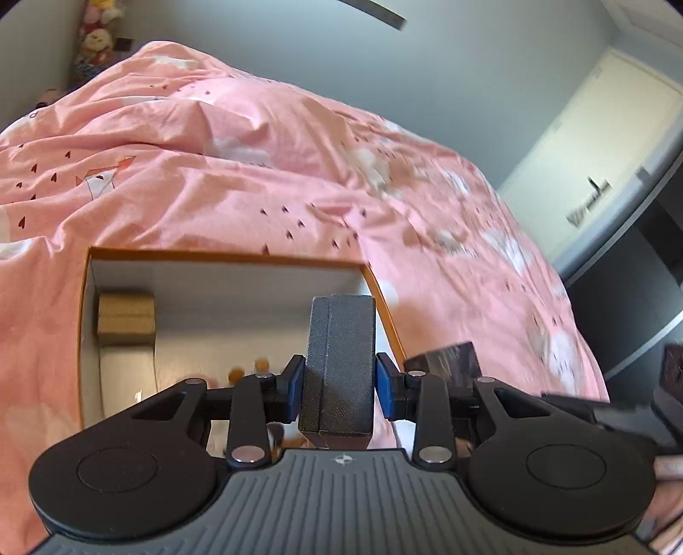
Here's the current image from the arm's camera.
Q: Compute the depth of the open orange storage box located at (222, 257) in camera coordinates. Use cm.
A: 26.7 cm
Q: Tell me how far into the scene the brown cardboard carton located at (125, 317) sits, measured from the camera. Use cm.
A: 23.3 cm
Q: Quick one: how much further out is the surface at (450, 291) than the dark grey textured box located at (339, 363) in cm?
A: 31.3 cm
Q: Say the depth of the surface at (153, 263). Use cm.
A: 23.6 cm
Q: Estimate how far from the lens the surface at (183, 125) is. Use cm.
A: 47.3 cm
